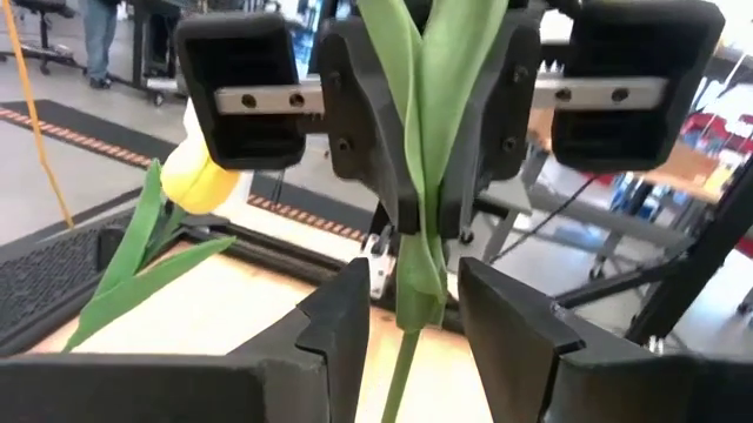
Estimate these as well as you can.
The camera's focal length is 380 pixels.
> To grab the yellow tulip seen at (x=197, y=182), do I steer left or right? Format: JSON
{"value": "left"}
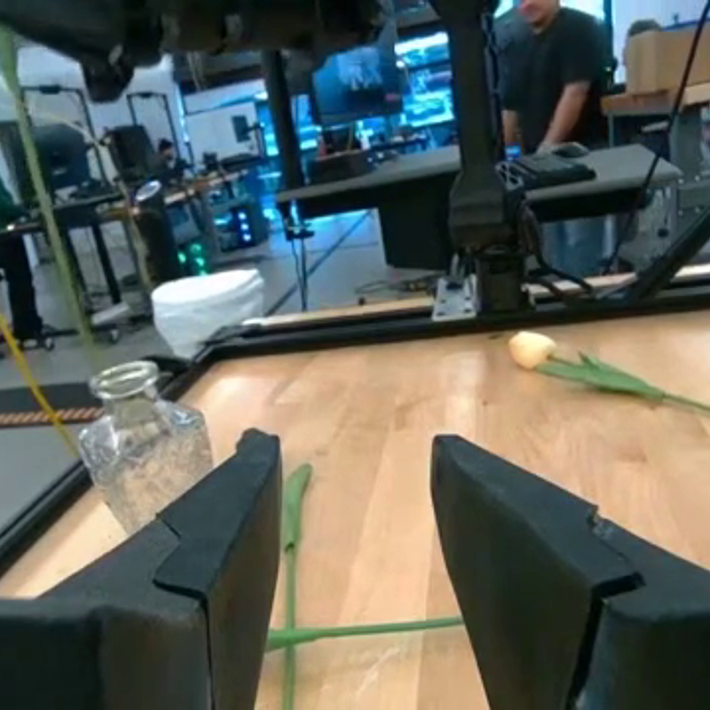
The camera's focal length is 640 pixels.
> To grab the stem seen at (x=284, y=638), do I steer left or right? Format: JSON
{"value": "left"}
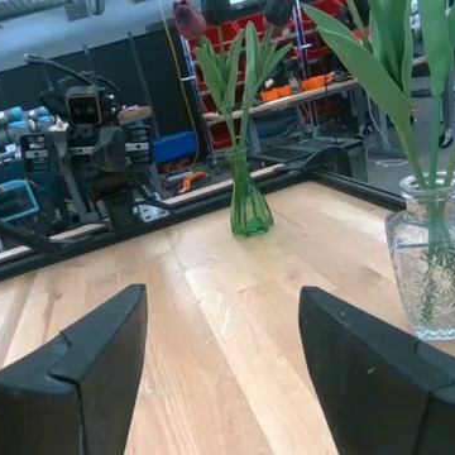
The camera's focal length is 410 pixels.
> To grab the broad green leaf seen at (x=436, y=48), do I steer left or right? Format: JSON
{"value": "right"}
